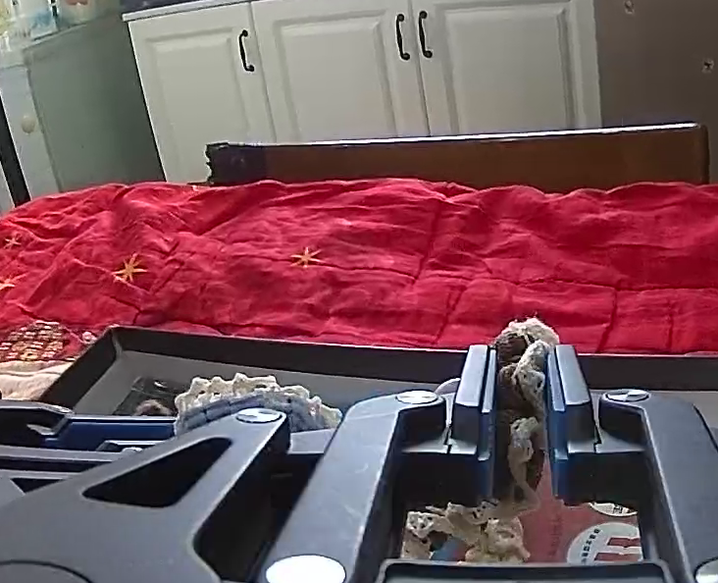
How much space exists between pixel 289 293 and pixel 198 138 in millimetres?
1776

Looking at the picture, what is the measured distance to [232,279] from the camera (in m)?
0.455

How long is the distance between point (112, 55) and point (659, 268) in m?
2.120

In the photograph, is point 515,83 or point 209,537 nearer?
point 209,537

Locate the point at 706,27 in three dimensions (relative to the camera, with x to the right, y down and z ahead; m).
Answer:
(0.573, -0.437, 1.064)

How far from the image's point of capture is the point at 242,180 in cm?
68.2

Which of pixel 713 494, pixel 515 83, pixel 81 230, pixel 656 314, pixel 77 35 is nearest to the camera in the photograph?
pixel 713 494

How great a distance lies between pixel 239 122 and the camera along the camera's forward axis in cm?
199.0

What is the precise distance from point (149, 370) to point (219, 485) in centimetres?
29.8

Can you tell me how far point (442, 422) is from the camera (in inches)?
3.96

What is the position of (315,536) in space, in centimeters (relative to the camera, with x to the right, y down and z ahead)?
(-0.5, 2.3, 6.8)

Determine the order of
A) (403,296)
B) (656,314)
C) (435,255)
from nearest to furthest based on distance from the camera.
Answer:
(656,314), (403,296), (435,255)

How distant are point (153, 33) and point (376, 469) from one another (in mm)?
2107

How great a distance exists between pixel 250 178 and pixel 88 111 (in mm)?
1685

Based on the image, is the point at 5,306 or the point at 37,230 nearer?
the point at 5,306

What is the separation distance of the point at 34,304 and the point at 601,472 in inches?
18.63

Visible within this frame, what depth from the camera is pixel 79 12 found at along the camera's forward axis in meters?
2.040

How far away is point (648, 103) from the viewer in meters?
1.180

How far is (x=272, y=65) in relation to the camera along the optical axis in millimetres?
1853

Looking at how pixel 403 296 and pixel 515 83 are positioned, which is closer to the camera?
pixel 403 296

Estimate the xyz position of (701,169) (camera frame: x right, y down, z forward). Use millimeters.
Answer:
(245, -85, 480)

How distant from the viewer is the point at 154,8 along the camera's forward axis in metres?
1.898

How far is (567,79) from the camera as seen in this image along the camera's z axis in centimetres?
155.5
